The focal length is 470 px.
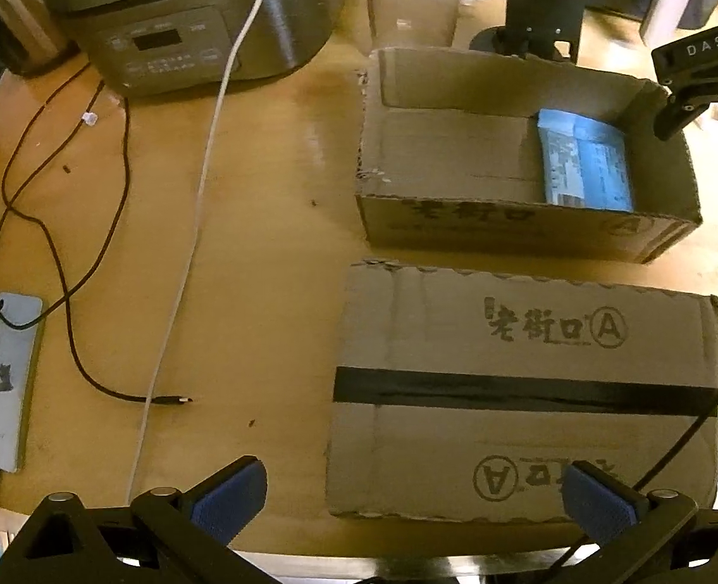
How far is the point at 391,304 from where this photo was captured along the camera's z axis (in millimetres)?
238

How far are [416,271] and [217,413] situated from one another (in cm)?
17.5

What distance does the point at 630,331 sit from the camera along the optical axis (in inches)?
8.77

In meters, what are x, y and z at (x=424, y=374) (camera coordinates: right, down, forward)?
(0.032, 0.040, 0.226)

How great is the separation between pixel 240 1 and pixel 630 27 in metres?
0.411

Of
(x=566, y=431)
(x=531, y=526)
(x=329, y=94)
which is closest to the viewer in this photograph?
(x=566, y=431)

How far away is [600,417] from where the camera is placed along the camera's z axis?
0.695ft

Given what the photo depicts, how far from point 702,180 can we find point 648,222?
16.9cm

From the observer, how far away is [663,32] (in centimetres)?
33.3

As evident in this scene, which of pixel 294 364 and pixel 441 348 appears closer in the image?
pixel 441 348

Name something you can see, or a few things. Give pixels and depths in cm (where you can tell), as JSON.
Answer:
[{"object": "cooker", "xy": [190, 11], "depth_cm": 26.8}, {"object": "phone", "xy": [4, 384]}, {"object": "open cardboard box", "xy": [519, 225], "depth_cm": 28.4}, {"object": "closed taped carton", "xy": [525, 397], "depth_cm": 21.8}]

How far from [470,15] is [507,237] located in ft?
0.882

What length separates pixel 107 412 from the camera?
319mm

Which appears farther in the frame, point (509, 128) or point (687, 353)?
point (509, 128)

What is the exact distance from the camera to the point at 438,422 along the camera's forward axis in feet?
0.715

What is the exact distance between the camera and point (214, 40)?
11.84 inches

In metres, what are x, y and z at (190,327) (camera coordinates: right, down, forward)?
(-0.125, 0.023, 0.333)

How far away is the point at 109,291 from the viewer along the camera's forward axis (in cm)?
34.8
